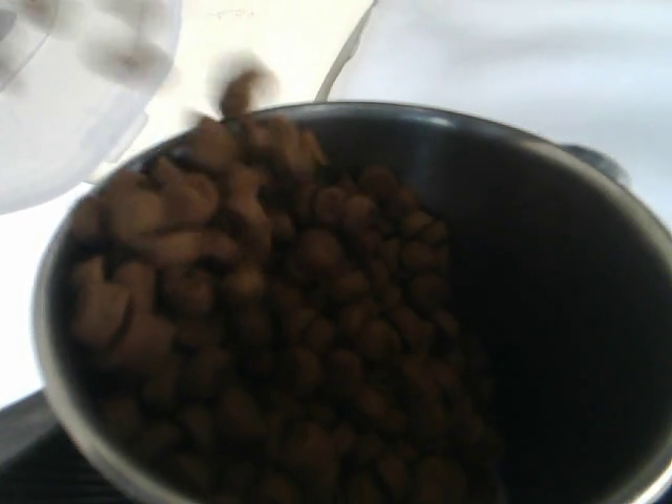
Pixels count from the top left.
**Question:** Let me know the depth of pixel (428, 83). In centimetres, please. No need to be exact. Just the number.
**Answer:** 50

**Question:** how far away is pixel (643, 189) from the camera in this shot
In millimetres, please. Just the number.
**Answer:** 406

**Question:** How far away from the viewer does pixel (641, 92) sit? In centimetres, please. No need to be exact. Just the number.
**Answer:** 43

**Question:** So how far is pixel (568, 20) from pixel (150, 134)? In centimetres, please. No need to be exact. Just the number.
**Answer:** 38

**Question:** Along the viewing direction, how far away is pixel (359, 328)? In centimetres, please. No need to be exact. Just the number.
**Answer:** 10

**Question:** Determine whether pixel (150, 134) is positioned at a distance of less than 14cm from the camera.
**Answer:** nope

